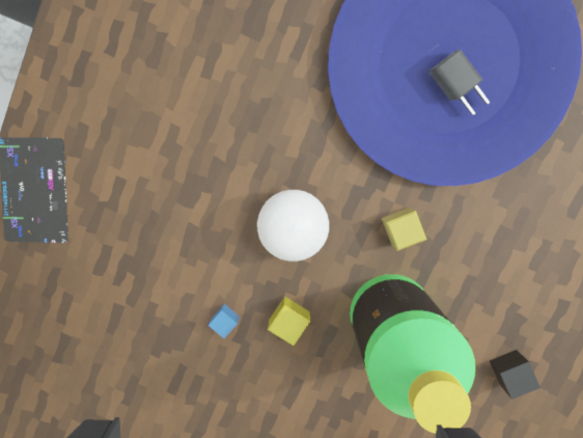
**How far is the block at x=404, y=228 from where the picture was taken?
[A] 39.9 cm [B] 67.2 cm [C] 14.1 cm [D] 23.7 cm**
[A] 39.9 cm

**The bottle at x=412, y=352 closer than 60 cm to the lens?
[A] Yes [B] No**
[A] Yes

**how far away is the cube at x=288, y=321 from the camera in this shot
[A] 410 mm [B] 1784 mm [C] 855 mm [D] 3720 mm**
[A] 410 mm

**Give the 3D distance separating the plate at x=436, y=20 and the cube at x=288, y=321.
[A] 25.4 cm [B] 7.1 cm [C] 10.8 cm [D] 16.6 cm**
[A] 25.4 cm

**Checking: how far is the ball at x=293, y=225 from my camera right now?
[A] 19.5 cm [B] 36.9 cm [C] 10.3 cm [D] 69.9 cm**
[B] 36.9 cm

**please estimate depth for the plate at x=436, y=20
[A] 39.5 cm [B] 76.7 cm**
[A] 39.5 cm

